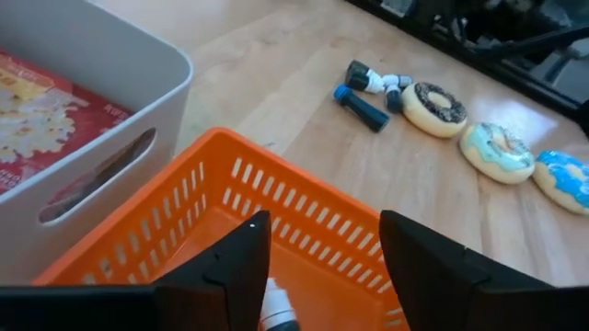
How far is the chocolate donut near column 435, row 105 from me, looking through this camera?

Depth: 345 millimeters.

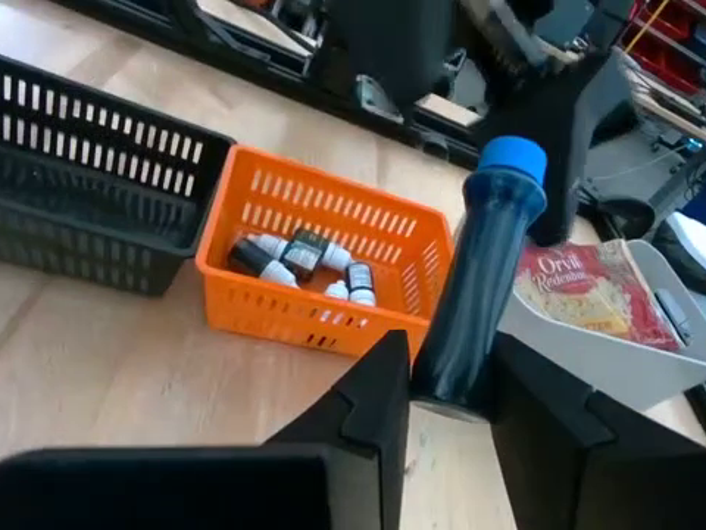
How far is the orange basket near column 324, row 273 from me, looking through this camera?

Depth: 324 millimeters.

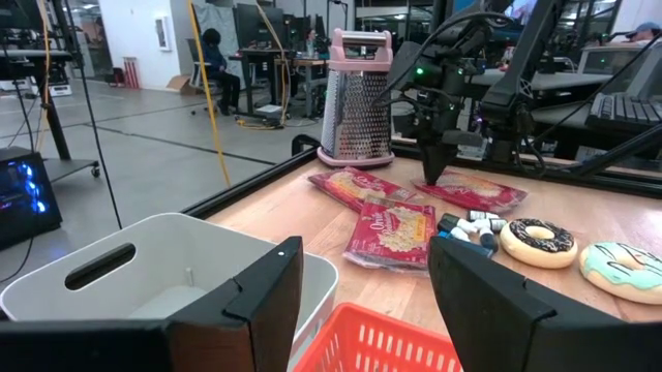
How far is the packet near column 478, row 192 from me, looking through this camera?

Depth: 562 millimeters.

